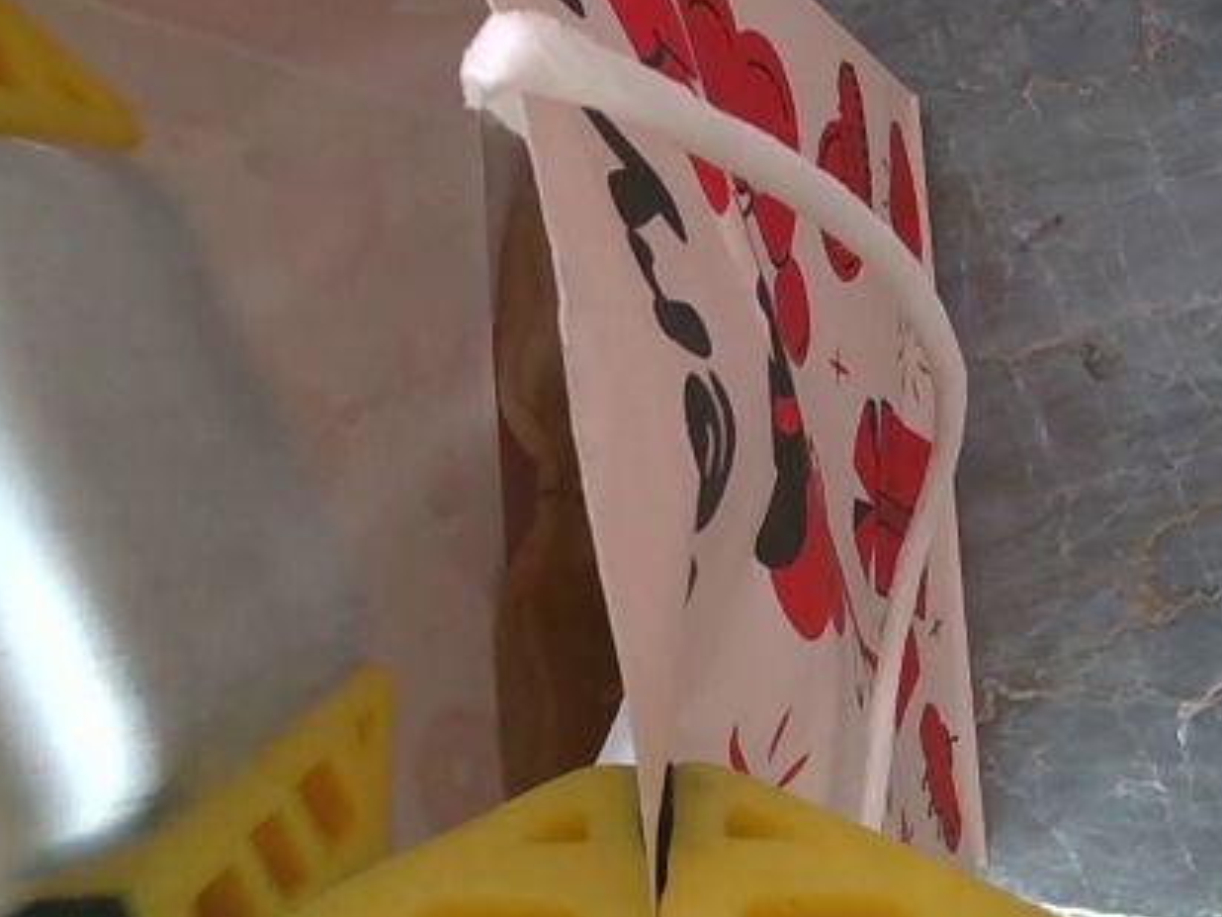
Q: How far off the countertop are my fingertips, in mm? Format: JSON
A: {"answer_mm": 236}
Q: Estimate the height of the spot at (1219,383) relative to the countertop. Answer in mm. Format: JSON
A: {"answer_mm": 0}
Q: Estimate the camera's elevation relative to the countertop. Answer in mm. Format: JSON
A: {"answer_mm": 323}
